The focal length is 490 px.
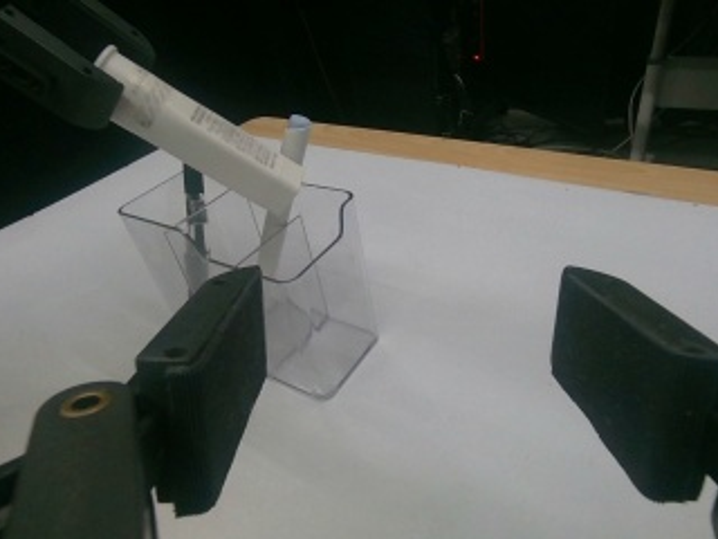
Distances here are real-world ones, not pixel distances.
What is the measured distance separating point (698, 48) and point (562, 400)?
185.5 centimetres

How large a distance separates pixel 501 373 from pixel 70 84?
238 mm

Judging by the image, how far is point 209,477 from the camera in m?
0.069

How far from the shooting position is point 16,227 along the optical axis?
1.697 ft

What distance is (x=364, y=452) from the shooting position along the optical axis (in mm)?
243

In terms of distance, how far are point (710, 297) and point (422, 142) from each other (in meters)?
0.364

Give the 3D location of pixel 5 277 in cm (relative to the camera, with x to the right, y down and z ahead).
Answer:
(-31.9, 0.7, 43.7)

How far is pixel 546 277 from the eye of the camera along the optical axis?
32.8 centimetres

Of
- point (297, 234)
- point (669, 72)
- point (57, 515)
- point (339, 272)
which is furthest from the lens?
point (669, 72)

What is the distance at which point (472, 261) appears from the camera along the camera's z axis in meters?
0.353

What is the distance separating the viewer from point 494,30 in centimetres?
190.1

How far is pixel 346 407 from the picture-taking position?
0.877 ft

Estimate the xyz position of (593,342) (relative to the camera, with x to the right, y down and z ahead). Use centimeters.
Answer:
(4.0, 1.3, 8.4)

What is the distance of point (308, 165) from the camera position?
53.3 cm

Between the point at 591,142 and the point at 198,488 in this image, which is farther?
the point at 591,142

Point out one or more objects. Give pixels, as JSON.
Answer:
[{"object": "clear plastic holder", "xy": [333, 304]}]

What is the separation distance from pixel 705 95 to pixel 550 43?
1.715 feet

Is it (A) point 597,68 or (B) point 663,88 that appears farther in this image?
(A) point 597,68
